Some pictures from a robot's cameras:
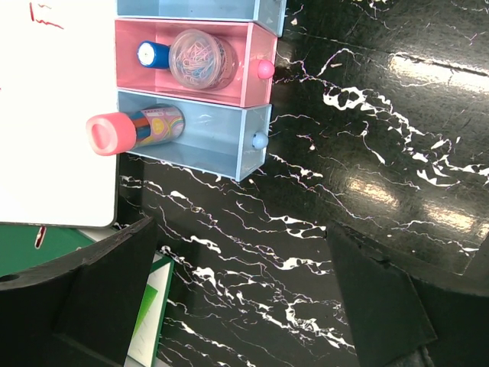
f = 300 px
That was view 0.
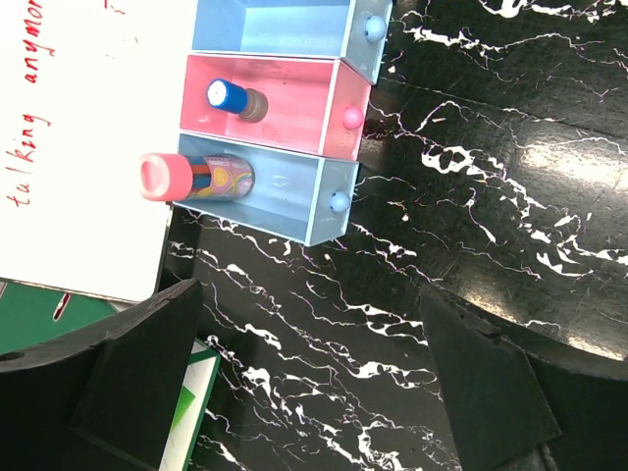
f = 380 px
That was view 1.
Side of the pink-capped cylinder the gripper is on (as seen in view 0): right
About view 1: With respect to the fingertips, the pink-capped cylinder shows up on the left side of the frame.
